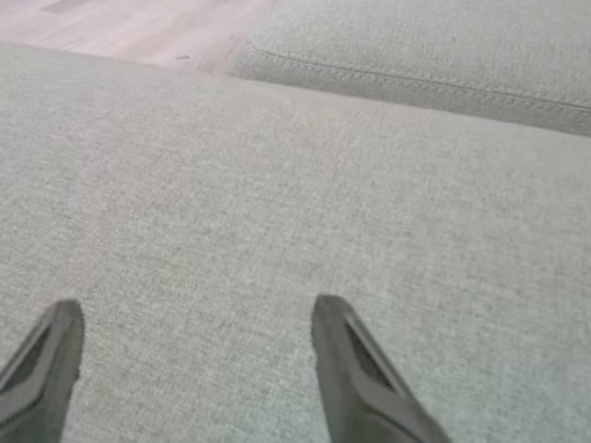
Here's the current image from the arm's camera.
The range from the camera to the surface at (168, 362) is 15 cm.
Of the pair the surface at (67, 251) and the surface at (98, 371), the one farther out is the surface at (67, 251).
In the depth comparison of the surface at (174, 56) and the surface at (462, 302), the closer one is the surface at (462, 302).
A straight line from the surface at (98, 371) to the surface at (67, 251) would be 5 cm long.
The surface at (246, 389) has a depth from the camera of 14 cm.
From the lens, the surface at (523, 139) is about 30 cm away.
